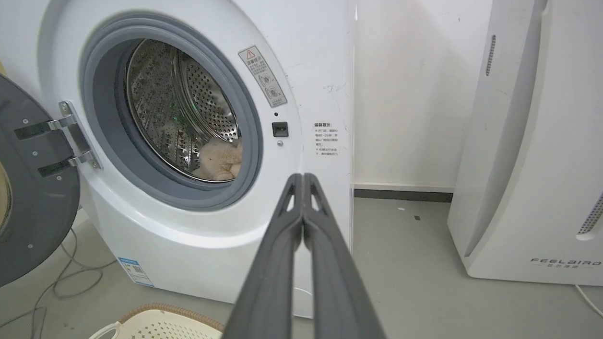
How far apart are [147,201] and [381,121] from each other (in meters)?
0.71

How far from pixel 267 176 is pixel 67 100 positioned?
394 millimetres

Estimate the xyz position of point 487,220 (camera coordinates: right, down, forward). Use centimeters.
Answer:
(42.8, 11.7, 53.7)

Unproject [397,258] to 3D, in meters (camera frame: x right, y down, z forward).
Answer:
(0.282, 0.260, 0.690)

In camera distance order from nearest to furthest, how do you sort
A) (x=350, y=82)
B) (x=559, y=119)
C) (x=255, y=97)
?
(x=350, y=82), (x=255, y=97), (x=559, y=119)

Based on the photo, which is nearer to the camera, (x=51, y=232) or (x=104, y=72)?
(x=104, y=72)

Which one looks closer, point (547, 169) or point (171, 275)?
point (547, 169)

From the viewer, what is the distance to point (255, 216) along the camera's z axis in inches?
17.22

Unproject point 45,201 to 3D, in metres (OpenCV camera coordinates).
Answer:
(-0.478, 0.059, 0.415)

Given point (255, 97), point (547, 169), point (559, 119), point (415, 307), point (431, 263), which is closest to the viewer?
point (255, 97)

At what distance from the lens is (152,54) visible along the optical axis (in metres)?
0.45

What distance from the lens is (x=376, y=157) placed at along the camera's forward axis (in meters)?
0.87

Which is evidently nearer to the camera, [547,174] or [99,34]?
[99,34]

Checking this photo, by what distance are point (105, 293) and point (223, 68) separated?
2.569ft

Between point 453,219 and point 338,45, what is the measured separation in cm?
65.8

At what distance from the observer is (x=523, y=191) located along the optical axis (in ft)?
1.45

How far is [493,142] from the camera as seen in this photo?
0.47 m

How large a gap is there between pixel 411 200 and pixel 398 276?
1.178 ft

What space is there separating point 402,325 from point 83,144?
2.544 feet

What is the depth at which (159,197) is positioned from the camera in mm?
473

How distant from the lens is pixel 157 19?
30.2 centimetres

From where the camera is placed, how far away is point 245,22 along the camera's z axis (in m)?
0.28

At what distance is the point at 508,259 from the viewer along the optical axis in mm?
536
